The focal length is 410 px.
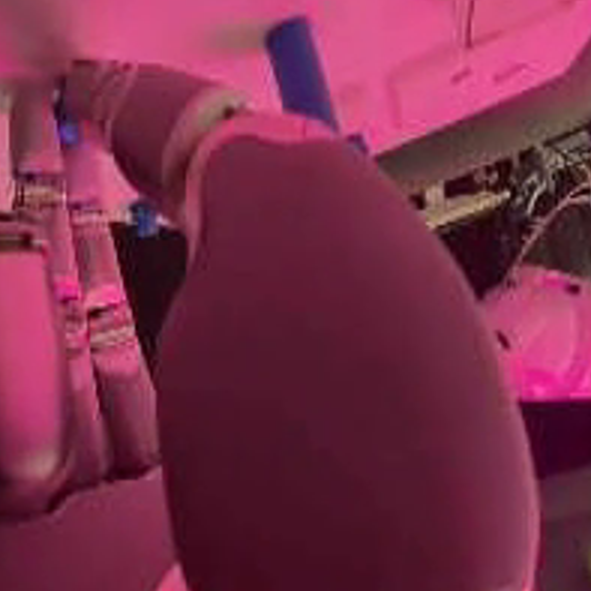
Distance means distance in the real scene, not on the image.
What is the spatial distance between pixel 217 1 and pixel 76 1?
0.045 m

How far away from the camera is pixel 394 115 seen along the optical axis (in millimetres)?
265

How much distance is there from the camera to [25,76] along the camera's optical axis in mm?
104

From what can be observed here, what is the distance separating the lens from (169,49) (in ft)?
0.418

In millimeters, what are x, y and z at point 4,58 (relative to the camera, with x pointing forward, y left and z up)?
(92, 86, 58)

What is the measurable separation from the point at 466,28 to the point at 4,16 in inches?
6.56

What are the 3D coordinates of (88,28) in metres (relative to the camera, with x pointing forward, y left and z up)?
(0.100, 0.060, 0.065)

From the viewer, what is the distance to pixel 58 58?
4.12 inches

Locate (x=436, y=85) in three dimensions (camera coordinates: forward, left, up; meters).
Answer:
(0.234, -0.091, 0.098)

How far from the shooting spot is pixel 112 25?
0.104 m

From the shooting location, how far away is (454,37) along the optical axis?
0.633ft

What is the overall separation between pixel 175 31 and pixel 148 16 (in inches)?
0.52

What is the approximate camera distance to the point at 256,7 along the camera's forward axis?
125 mm

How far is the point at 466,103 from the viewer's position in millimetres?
299

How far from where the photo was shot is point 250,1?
121 mm
